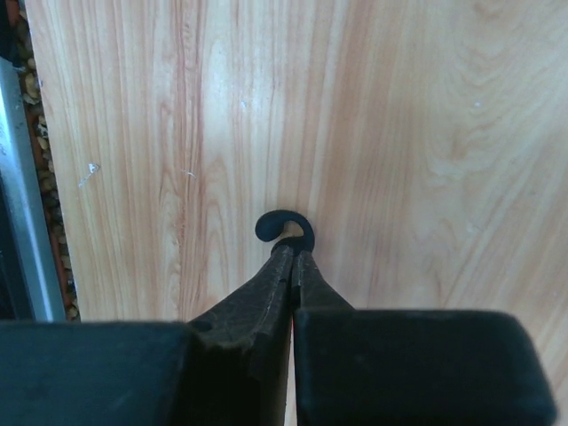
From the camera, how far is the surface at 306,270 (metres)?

0.119

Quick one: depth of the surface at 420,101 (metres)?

0.137

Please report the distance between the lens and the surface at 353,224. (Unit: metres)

0.164

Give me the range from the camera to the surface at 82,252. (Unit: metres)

0.198

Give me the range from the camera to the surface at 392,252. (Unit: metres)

0.168

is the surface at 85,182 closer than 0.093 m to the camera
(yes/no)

No

